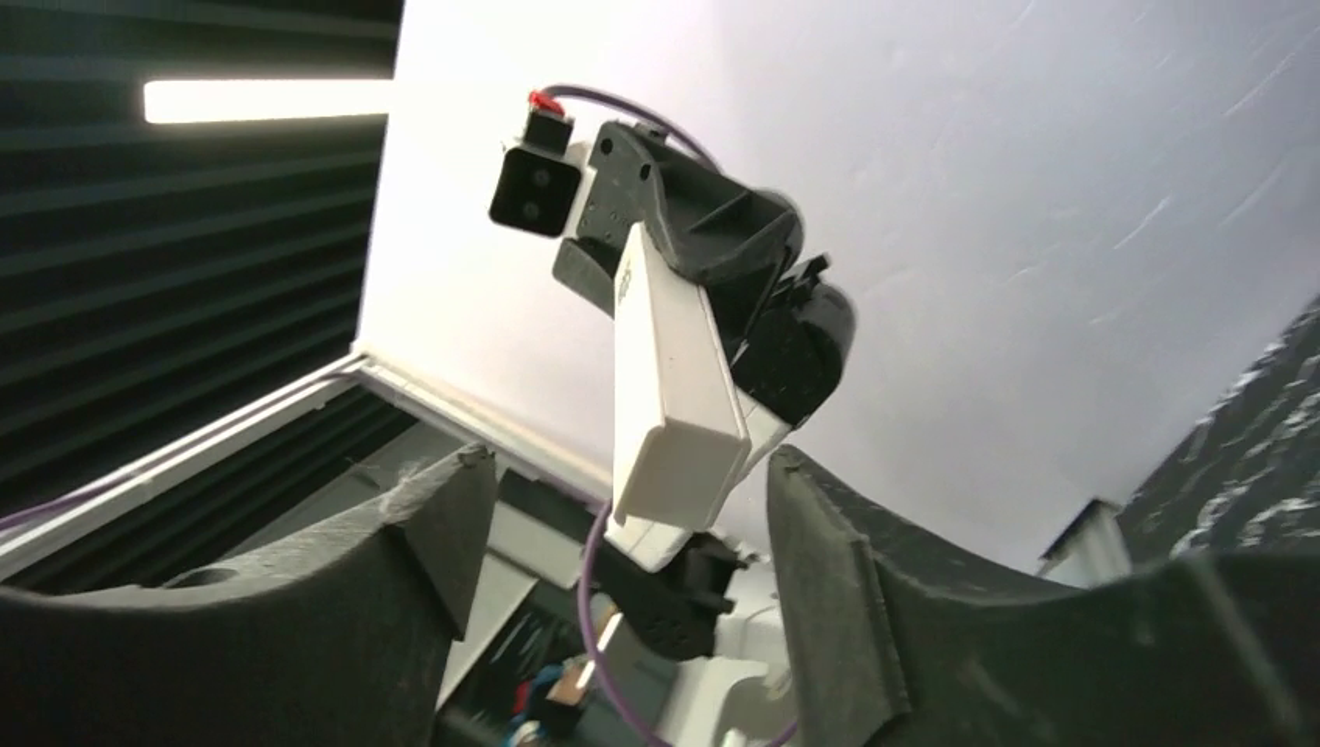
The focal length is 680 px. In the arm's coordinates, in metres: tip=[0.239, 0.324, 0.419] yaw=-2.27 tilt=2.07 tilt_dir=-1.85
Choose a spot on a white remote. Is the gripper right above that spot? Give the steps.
White remote: at (673, 397)
Going straight down, the gripper lands at: (632, 464)
Offset right in the picture ≈ 0.018 m
Offset up in the picture ≈ 0.001 m
Picture right, in the arm's axes = (cos(yaw), sin(yaw)) = (cos(-2.27), sin(-2.27)) = (-0.644, -0.765)
Picture up, in the arm's axes = (-sin(yaw), cos(yaw)) = (0.765, -0.644)
Move = offset right · picture right + offset up · picture up = 0.018 · (-0.644, -0.765) + 0.001 · (0.765, -0.644) = (-0.011, -0.014) m
Target = tip + move = (0.239, 0.324) + (-0.011, -0.014) = (0.228, 0.310) m
Distance to move = √((-0.011)² + (-0.014)²) = 0.018 m
Lined up (within 0.02 m)? 0.018 < 0.02, so yes
